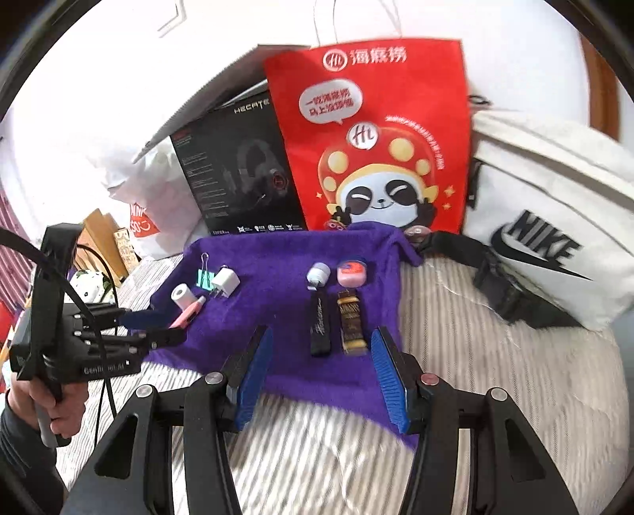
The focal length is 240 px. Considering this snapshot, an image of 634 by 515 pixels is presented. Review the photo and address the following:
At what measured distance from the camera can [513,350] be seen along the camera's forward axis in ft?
0.596

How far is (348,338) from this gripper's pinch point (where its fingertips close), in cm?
10.5

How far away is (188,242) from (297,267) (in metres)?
0.268

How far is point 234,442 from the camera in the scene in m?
0.175

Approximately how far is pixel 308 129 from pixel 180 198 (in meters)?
0.277

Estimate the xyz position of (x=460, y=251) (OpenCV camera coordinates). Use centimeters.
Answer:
(17.9, -2.2, 27.8)

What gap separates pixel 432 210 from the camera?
0.947 ft

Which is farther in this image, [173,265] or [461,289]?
[173,265]

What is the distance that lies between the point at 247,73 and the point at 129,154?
0.259m

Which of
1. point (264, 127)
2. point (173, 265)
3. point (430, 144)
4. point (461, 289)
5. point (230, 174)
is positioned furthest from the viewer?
point (173, 265)

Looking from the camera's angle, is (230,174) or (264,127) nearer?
(264,127)

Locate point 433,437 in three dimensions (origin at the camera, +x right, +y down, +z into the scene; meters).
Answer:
(0.030, 0.046, 0.049)

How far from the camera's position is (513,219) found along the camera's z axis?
0.690ft

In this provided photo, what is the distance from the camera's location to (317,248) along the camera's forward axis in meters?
0.331

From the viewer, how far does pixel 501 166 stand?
7.93 inches

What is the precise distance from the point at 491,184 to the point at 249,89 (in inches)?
14.31

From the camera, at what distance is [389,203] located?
0.296 metres

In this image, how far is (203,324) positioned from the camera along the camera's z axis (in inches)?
11.35

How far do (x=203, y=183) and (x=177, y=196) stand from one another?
0.064 metres

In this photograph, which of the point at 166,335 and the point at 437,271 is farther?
the point at 437,271

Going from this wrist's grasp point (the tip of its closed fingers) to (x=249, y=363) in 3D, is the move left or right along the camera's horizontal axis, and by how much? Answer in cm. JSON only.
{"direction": "left", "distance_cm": 2.8}

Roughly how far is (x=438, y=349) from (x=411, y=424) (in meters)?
0.175

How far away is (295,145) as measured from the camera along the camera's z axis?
0.915 ft

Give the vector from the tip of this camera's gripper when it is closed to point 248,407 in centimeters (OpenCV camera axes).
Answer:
(-2.5, 0.9, -6.1)

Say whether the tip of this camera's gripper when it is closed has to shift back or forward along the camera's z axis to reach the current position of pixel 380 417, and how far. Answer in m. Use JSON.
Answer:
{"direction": "forward", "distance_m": 0.034}

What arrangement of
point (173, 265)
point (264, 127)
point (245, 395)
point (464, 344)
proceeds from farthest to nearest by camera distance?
point (173, 265)
point (264, 127)
point (464, 344)
point (245, 395)

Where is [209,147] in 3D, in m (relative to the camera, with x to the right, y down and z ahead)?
(-0.176, -0.189, 0.316)
